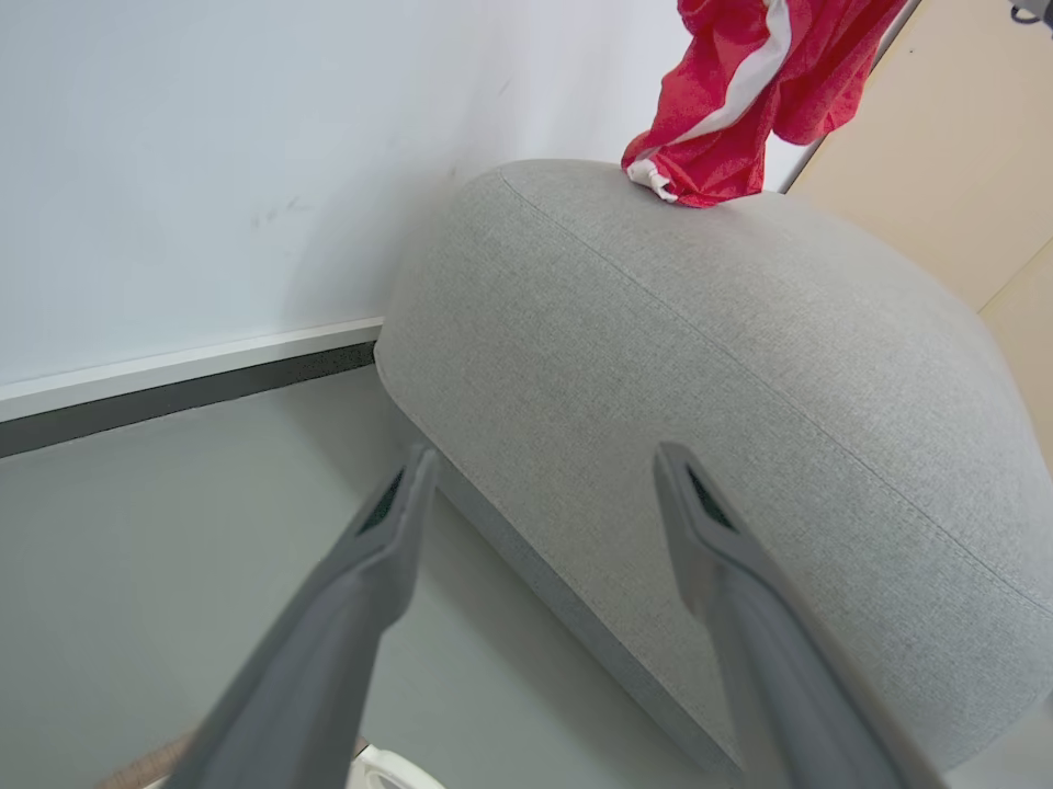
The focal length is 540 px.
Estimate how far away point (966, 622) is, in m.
0.296
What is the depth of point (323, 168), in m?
0.463
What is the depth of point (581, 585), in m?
0.429
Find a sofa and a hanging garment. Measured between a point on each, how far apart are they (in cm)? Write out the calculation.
Sofa: pixel (708, 384), depth ≈ 34.6 cm
Hanging garment: pixel (749, 110), depth ≈ 38.6 cm
Gap across the image ≈ 20.9 cm
Depth gap = 38.6 - 34.6 = 4.0 cm
Straight-line distance = √(gap across the image² + depth gap²) = √(20.9² + 4.0²) = 21.3 cm
